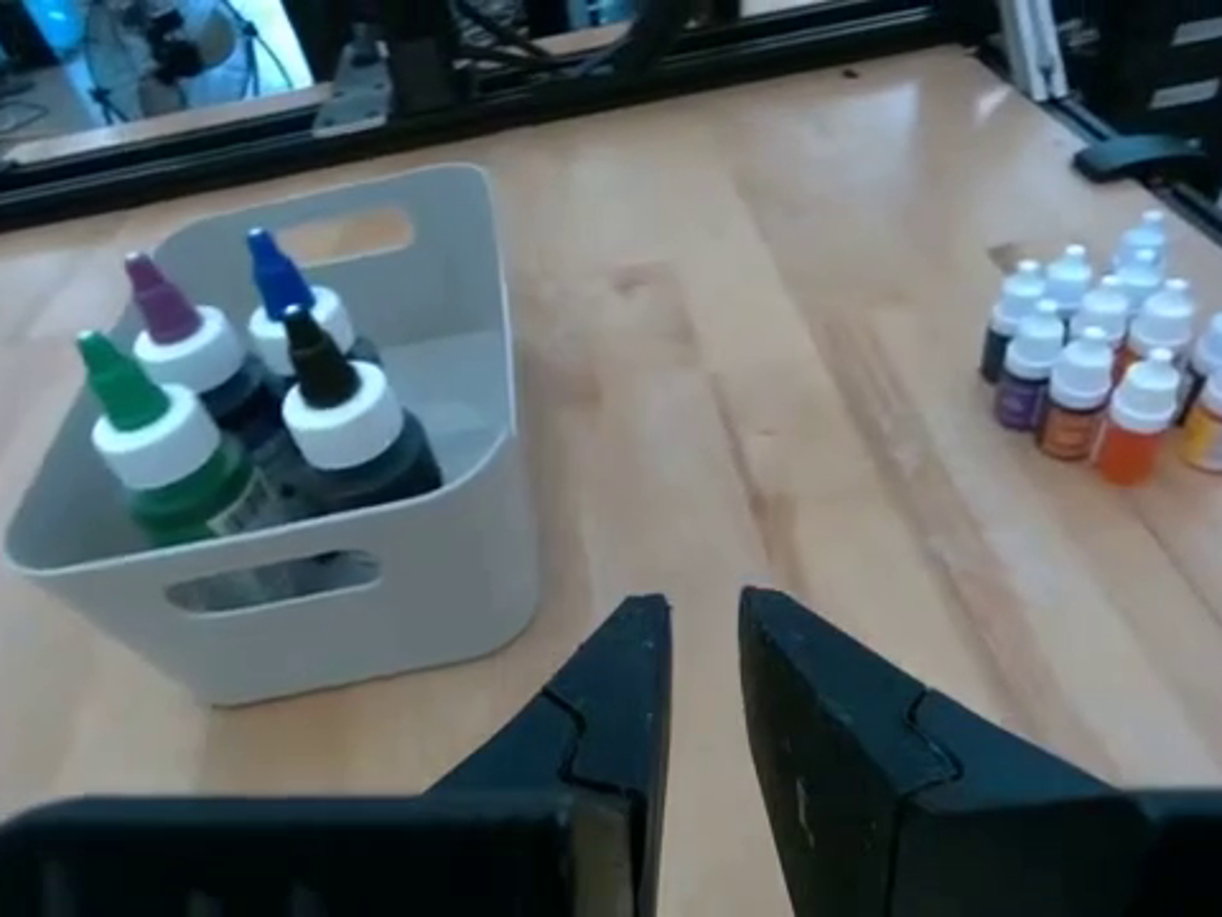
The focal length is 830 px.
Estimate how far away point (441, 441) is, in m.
0.34
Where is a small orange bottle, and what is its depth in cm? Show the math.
Location: (1149, 390)
Edges: (1116, 481), (1163, 349)
Span in the image = sqrt((1163 - 1116)**2 + (481 - 349)**2) = 140 px
Real span ~ 4.5 cm
Depth = focal length * real span / span in the image = 830 * 4.5 / 140 = 26.7 cm
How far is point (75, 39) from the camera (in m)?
3.43
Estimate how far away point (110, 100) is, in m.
2.85
